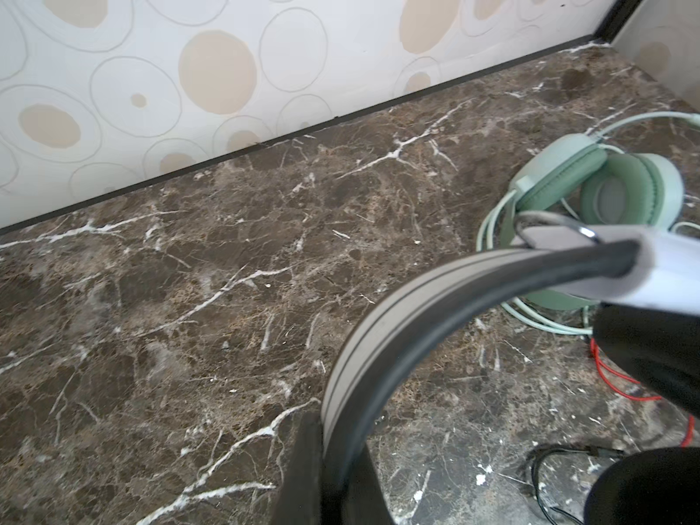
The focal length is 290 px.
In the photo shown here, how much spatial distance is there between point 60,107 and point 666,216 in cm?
70.5

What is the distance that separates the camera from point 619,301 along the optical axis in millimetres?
72

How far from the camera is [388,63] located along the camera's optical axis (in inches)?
19.62

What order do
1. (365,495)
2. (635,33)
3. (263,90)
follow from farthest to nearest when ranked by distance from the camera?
(635,33), (263,90), (365,495)

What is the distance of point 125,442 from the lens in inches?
11.56

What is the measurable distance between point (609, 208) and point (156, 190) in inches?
24.01

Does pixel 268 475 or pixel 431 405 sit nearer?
pixel 268 475

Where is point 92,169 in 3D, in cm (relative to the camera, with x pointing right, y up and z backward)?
(-38.4, 13.0, -40.9)

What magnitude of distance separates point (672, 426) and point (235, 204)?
0.56 metres

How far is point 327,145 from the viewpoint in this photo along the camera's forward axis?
1.551 feet

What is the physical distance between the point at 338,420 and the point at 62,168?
54.4cm

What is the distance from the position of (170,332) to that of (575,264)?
1.281 feet

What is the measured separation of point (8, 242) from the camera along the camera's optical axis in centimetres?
38.2

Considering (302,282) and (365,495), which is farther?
(302,282)

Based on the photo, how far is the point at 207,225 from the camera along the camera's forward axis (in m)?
0.41

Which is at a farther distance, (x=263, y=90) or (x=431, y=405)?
(x=263, y=90)

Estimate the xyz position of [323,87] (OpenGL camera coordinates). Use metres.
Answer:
(-0.046, 0.267, -0.478)

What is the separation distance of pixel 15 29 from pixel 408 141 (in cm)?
48.3

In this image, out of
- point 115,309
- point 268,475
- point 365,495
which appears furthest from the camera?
point 115,309

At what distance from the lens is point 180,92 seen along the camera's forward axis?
1.272ft

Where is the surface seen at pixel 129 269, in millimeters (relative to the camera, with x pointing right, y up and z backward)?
(-296, -9, -373)

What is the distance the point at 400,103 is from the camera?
1.706 ft

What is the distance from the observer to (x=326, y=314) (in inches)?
14.14
